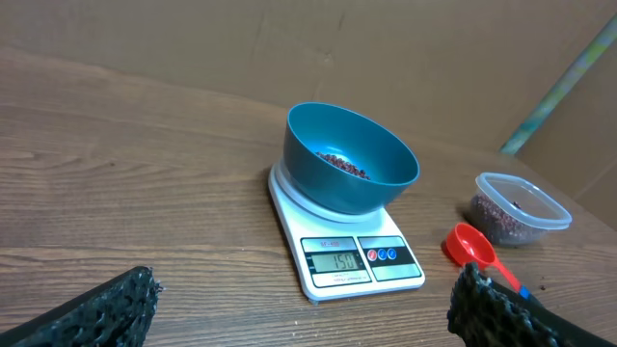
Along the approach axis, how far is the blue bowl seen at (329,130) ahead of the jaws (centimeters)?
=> Something like 35.3 cm.
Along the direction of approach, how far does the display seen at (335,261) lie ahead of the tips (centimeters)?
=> About 17.8 cm along the axis.
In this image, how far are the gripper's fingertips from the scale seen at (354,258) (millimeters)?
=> It measures 249 mm.
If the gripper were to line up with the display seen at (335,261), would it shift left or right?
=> Right, as far as I can tell.
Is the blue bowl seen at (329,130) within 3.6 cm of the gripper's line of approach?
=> no
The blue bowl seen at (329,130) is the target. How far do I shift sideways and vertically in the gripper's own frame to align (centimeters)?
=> Move the gripper 2.7 cm right and 6.7 cm down.
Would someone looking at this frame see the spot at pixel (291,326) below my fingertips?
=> Yes.
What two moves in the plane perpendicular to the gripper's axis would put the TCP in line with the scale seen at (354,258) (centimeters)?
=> In the gripper's own frame, pointing the fingers straight at the scale seen at (354,258) calls for a shift of 4.7 cm right and 15.5 cm down.
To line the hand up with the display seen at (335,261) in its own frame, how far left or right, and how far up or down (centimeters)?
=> The sideways and vertical offset from the gripper's axis to the display seen at (335,261) is 2.6 cm right and 14.9 cm down.
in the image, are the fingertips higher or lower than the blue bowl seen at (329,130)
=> In the image, the fingertips appear lower than the blue bowl seen at (329,130).
